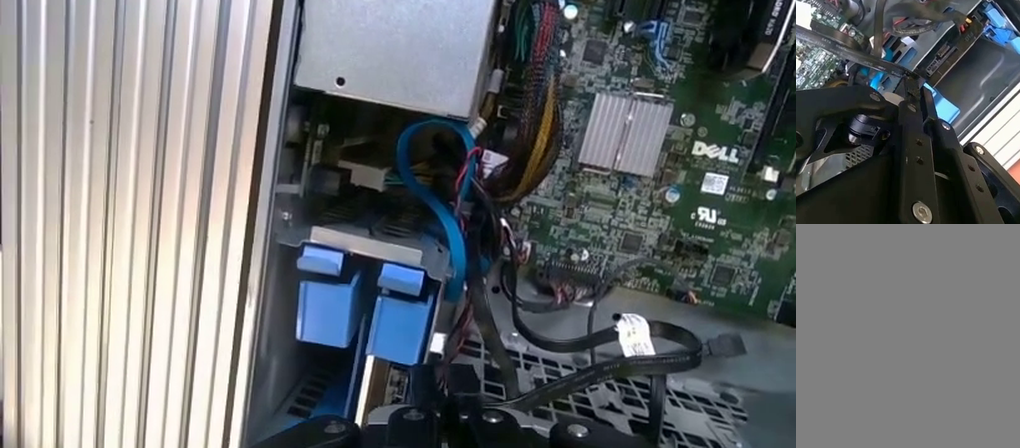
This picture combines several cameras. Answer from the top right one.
(1) Which is at less depth: pixel <988, 209> or pixel <1017, 22>?
A. pixel <988, 209> B. pixel <1017, 22>
Solution: A.
(2) Need to know the nearer one: pixel <828, 4> or pixel <964, 181>.
A. pixel <828, 4> B. pixel <964, 181>
Solution: B.
(3) How far is pixel <842, 64> from me, looking through this camera?
A. 11.2 centimetres B. 18.2 centimetres C. 29.7 centimetres
Solution: C.
